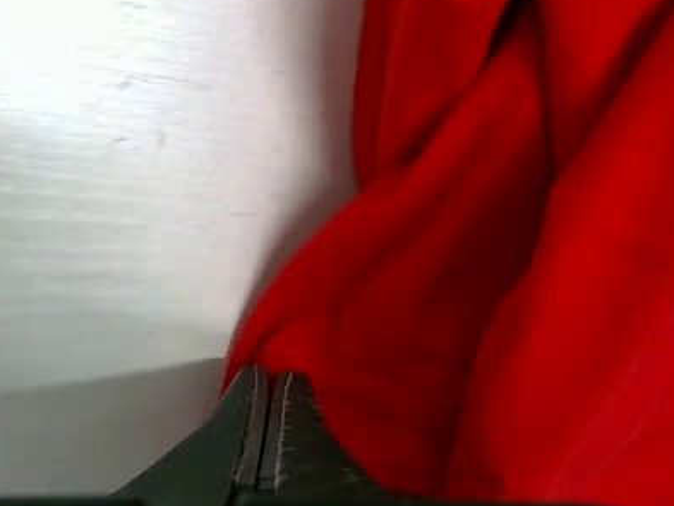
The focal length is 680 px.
I want to know how far point (12, 108) is from point (287, 379). I need it in millimeters.
Answer:
69 mm or so.
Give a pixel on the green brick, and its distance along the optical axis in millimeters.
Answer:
I don't see the green brick anywhere in the frame.
What's the camera depth reading for the red cloth at (587, 235), in millimeters?
Answer:
The depth is 146 mm.
